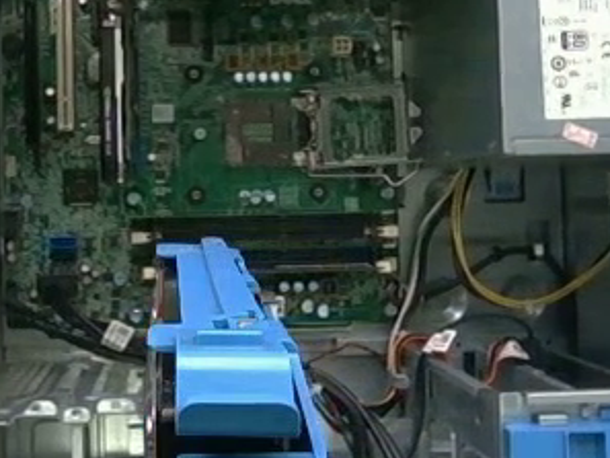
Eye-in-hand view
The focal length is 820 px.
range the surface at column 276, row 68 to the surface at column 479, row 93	14.2 cm
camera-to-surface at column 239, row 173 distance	50.1 cm
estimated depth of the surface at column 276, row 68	50.3 cm
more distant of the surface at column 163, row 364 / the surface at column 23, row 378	the surface at column 23, row 378
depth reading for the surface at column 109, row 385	40.6 cm
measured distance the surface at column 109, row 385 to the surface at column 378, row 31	26.9 cm
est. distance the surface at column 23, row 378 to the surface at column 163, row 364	32.6 cm
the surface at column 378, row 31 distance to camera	51.2 cm
